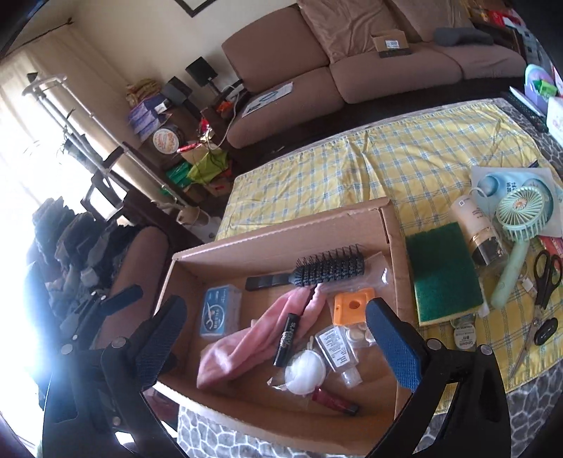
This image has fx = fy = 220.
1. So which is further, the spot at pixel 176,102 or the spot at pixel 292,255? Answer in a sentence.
Between the spot at pixel 292,255 and the spot at pixel 176,102, the one that lies farther from the camera is the spot at pixel 176,102.
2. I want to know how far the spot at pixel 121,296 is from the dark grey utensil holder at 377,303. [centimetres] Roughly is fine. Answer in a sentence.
I don't see the dark grey utensil holder anywhere in the frame.
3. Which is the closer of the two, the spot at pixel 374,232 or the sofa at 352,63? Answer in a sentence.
When the spot at pixel 374,232 and the sofa at 352,63 are compared by distance to the camera, the closer is the spot at pixel 374,232.
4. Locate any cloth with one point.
253,338
